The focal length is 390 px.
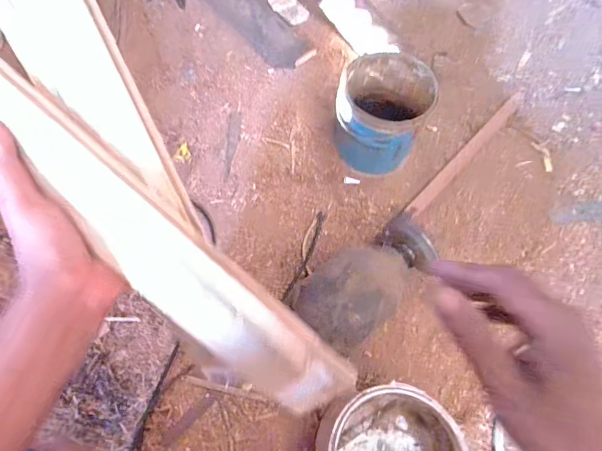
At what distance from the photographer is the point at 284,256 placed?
2.608ft

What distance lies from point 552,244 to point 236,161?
72.4 cm

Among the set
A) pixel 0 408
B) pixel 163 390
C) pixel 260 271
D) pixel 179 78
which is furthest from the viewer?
pixel 179 78

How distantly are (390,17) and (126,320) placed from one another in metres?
1.026

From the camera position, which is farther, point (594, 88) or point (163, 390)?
point (594, 88)

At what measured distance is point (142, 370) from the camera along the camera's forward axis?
698mm

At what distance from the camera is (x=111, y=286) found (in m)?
0.281

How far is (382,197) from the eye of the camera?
0.859 metres

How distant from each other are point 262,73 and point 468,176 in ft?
1.891

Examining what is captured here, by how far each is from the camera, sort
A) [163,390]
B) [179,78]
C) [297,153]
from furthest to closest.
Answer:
[179,78] → [297,153] → [163,390]

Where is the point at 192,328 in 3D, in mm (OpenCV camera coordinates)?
(-86, 81, 306)

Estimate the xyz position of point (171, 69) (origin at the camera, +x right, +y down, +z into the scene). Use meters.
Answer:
(-0.338, -0.409, 1.010)

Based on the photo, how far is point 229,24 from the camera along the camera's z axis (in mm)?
1092

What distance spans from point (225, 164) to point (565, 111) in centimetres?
87.9

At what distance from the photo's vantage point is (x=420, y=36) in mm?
1070

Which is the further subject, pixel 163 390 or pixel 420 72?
pixel 420 72

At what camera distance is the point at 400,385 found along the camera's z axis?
52.0 cm

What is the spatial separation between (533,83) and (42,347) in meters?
1.201

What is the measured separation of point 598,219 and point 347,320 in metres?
0.677

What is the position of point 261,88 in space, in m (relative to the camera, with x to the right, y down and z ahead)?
(-0.101, -0.352, 0.987)

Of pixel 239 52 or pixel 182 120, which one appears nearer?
pixel 182 120

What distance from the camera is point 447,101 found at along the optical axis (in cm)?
98.8

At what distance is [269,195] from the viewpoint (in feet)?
2.815
